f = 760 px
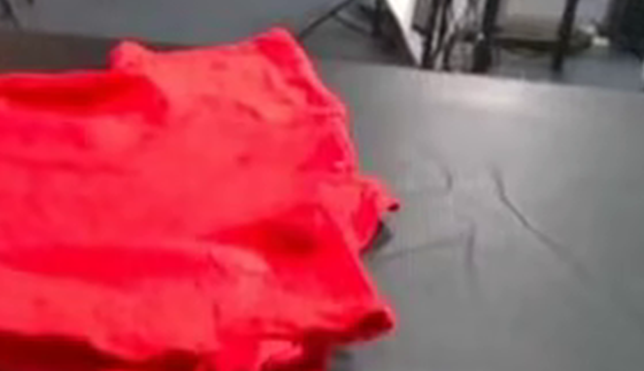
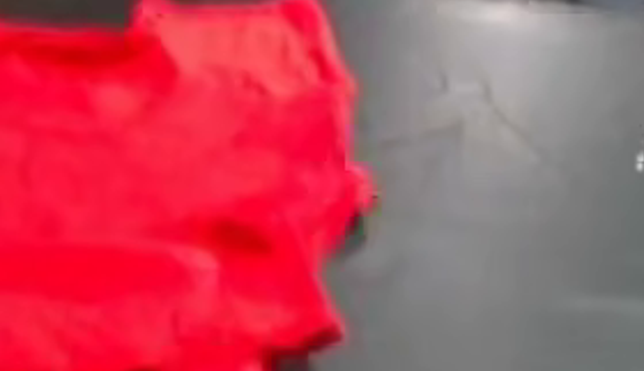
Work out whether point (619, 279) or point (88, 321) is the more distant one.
point (619, 279)
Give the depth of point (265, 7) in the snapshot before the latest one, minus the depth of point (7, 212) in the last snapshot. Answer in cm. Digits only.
348.1
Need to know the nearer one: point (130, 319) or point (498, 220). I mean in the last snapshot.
point (130, 319)
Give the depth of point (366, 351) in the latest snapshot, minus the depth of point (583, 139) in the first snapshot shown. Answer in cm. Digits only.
-18.5
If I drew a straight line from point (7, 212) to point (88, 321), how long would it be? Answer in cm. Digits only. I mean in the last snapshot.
9.6
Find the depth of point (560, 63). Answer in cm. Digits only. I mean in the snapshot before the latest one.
328.4
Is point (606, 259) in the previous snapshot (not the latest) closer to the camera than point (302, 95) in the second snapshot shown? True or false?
True.
